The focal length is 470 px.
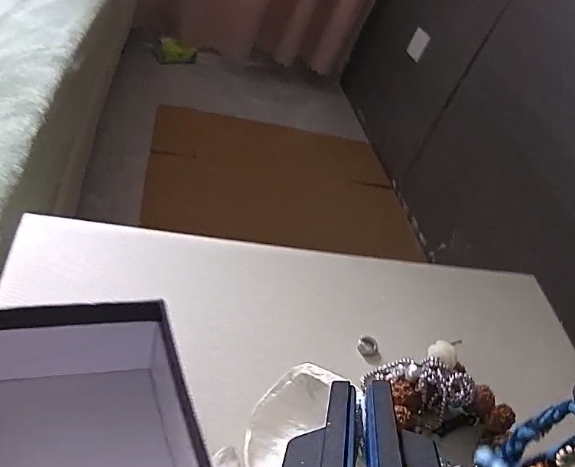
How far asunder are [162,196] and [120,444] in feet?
2.824

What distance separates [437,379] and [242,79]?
1.466 m

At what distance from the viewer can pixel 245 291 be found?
301 mm

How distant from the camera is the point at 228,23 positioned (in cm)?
146.6

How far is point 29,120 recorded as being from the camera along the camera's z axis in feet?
1.235

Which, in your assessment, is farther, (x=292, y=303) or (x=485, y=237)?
(x=485, y=237)

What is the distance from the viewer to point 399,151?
52.05 inches

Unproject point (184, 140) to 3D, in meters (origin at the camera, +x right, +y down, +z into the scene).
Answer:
(-0.273, -0.245, 1.202)

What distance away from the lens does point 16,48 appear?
1.494ft

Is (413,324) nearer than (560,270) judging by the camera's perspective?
Yes

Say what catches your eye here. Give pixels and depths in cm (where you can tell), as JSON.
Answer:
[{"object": "pale table", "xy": [262, 293], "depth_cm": 30.4}, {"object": "clear plastic pouch", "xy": [289, 411]}, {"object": "blue knotted cord bracelet", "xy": [537, 434]}]

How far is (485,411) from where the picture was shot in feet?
0.819

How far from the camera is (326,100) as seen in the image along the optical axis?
1.642 m

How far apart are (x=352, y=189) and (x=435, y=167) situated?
9.09 inches

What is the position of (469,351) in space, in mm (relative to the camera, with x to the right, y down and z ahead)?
(132, 86, 318)

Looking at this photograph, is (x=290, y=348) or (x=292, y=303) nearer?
(x=290, y=348)

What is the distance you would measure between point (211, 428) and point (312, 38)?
5.148ft

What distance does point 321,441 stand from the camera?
0.095 metres
